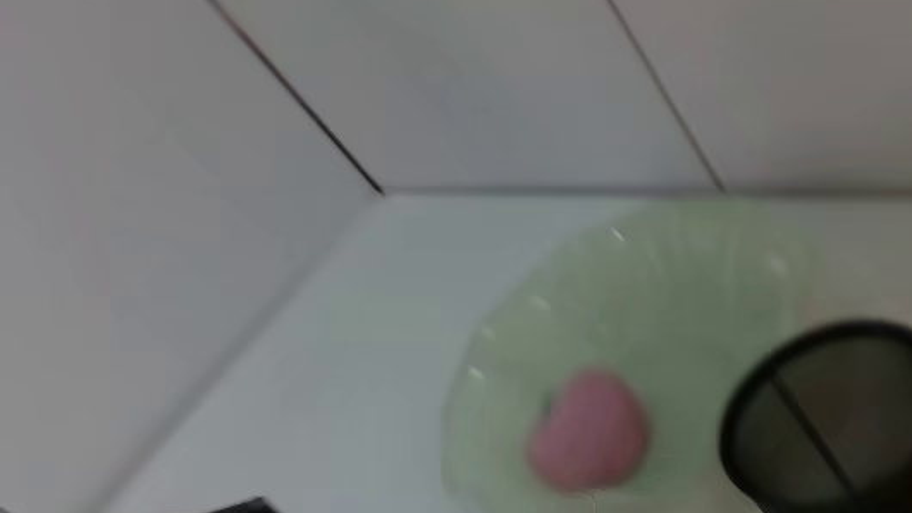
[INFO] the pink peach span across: 0.056 m
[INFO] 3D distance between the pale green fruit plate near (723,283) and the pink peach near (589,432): 0.124 m
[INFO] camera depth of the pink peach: 0.521 m
